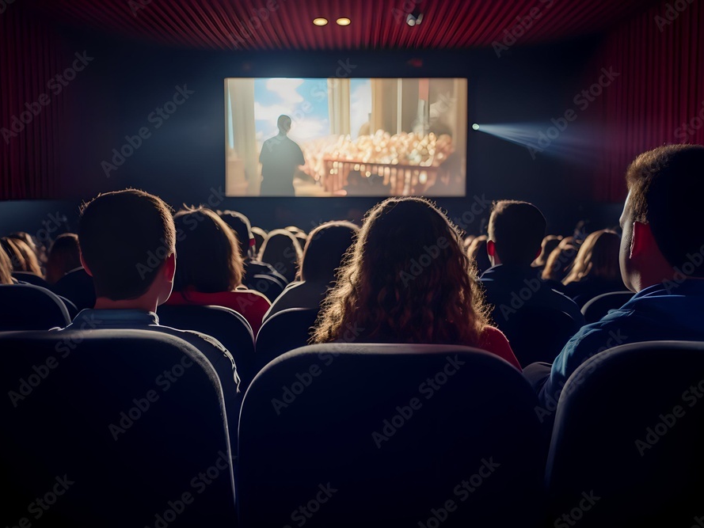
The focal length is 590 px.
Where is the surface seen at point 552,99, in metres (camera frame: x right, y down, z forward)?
(3.23, -2.66, 9.43)

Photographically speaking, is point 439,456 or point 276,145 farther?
point 276,145

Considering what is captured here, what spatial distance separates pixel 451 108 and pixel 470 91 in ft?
1.40

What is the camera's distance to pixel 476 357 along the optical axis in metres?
0.91

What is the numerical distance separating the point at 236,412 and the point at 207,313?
0.62 metres

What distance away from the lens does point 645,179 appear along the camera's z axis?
129 centimetres

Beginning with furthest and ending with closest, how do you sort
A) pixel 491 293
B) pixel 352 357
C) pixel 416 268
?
pixel 491 293 > pixel 416 268 > pixel 352 357

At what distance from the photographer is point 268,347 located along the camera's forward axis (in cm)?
180

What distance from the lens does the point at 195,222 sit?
2.45 meters

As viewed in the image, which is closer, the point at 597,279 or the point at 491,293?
the point at 491,293

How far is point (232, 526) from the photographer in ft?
3.45

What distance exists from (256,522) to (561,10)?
7.96 meters

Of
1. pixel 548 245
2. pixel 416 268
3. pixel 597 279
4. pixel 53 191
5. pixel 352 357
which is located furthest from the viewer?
pixel 53 191

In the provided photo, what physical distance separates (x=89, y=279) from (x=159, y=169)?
6.97 metres

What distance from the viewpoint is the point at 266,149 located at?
30.2 feet

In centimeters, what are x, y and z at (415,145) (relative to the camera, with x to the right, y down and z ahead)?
(99, -186, 915)

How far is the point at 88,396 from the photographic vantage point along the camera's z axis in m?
0.97

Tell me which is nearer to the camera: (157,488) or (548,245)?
(157,488)

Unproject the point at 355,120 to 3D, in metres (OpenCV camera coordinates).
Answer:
(0.05, -2.22, 9.05)

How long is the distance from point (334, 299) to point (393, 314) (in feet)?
0.98

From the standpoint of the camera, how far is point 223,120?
31.1ft

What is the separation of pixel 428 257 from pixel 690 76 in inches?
264

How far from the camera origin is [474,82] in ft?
30.6
